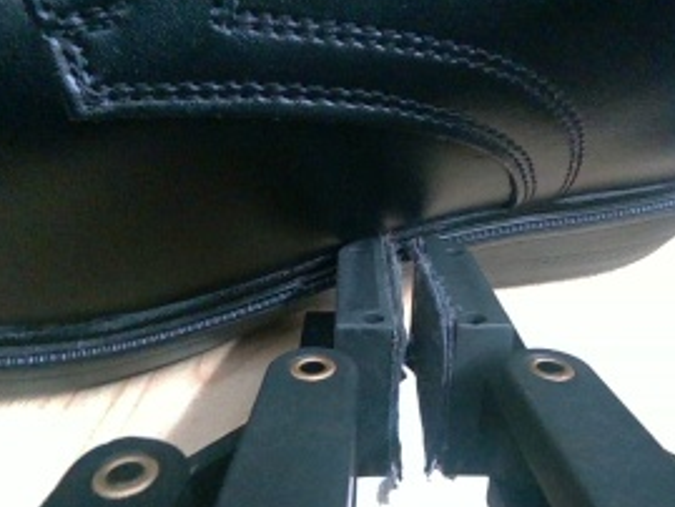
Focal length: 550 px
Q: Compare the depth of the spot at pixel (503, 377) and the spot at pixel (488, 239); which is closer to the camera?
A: the spot at pixel (503, 377)
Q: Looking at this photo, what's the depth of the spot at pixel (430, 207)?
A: 10.9 centimetres
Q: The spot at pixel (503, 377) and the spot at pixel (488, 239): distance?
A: 5.7 centimetres
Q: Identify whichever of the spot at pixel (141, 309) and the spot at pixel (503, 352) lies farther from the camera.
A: the spot at pixel (141, 309)
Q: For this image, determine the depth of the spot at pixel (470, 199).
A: 11.2 centimetres
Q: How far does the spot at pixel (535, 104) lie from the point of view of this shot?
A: 8.9 centimetres
